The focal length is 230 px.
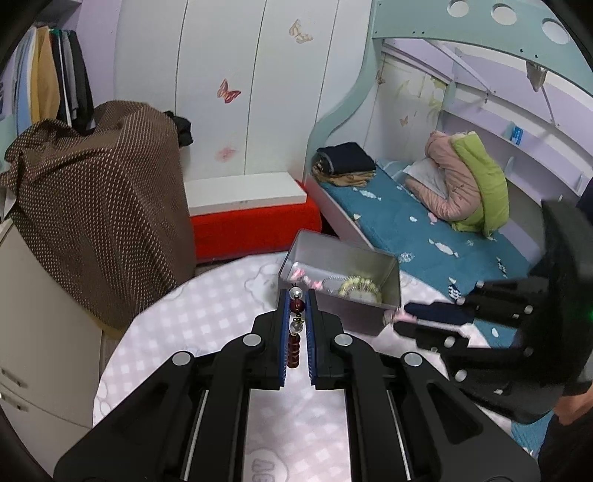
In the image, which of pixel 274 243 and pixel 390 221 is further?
pixel 274 243

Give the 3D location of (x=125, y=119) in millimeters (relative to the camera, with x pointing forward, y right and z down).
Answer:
(479, -531, -367)

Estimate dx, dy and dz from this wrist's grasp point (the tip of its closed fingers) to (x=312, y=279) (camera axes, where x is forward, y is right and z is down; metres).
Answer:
(0.200, 0.023, 0.025)

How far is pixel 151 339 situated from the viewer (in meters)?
0.22

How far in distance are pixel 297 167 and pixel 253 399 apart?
135.0 centimetres

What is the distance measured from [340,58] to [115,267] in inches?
56.73

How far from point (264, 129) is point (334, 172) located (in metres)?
0.46

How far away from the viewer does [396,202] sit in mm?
1183

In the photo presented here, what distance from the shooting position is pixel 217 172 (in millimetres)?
1226

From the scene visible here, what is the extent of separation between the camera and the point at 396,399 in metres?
0.06

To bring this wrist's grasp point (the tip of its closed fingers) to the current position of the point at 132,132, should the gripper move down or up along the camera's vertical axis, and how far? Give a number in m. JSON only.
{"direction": "up", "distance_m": 0.316}

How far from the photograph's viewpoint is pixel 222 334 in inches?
9.73

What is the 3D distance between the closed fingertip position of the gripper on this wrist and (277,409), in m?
0.15

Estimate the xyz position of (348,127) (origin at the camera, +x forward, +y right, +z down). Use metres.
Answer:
(1.301, 0.329, -0.706)

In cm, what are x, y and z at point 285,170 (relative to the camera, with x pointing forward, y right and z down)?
(137.6, -7.3, -42.5)

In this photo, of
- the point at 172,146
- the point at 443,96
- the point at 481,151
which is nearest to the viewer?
the point at 172,146

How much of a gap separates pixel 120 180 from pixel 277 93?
3.199 ft

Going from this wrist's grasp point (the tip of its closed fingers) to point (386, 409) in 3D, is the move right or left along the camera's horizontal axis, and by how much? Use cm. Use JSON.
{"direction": "right", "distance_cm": 2.5}

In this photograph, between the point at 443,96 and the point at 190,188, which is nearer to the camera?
the point at 190,188

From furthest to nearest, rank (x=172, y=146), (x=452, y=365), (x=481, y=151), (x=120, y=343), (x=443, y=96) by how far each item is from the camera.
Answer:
(x=443, y=96), (x=481, y=151), (x=172, y=146), (x=120, y=343), (x=452, y=365)

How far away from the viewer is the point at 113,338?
28.50 inches

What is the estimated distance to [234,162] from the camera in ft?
4.03

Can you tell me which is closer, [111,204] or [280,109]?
[111,204]

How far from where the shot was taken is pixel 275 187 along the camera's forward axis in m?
1.20

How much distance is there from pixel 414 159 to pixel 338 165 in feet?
3.12

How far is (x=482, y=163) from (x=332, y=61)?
3.421 feet

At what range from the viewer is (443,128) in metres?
1.46
